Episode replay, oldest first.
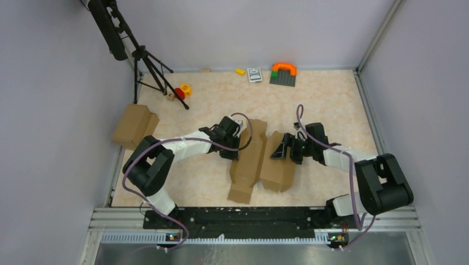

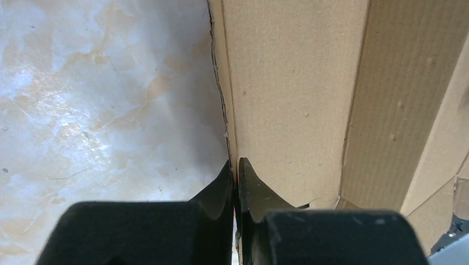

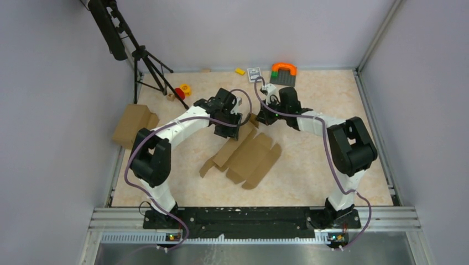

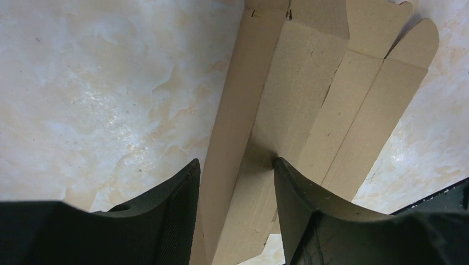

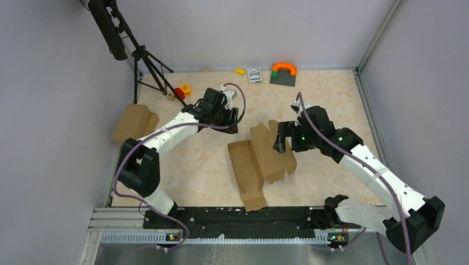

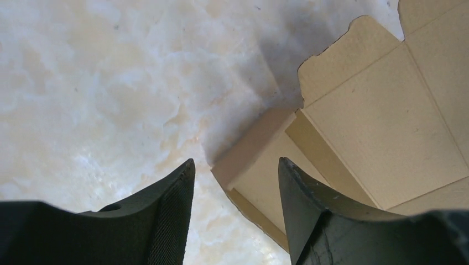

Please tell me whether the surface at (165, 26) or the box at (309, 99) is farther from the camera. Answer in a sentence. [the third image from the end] Of the surface at (165, 26) and the box at (309, 99), the one with the larger depth is the surface at (165, 26).
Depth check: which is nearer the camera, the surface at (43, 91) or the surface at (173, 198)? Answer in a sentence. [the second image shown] Depth-wise, of the surface at (43, 91) and the surface at (173, 198), the nearer is the surface at (43, 91).
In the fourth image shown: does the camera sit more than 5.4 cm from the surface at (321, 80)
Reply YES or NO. YES
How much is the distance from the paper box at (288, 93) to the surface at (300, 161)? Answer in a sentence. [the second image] The paper box at (288, 93) and the surface at (300, 161) are 5.9 cm apart.
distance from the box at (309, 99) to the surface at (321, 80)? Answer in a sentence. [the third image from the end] The estimated distance from the surface at (321, 80) to the box at (309, 99) is 1.2 cm.
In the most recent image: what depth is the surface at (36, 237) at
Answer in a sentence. The surface at (36, 237) is at a depth of 3.6 cm.
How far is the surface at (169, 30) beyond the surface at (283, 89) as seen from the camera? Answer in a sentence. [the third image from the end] The extra depth of the surface at (169, 30) over the surface at (283, 89) is 5.2 cm.
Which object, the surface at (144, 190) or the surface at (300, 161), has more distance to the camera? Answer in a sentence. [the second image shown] In terms of distance to the camera, between the surface at (144, 190) and the surface at (300, 161) the larger belongs to the surface at (300, 161).
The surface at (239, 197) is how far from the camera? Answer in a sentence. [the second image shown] From where the picture was taken, the surface at (239, 197) is about 8.7 cm away.
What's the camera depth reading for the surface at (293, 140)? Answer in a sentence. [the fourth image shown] Relative to the camera, the surface at (293, 140) sits at a depth of 14.2 cm.
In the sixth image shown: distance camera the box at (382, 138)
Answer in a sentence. Measured from the camera, the box at (382, 138) is 22.3 cm away.
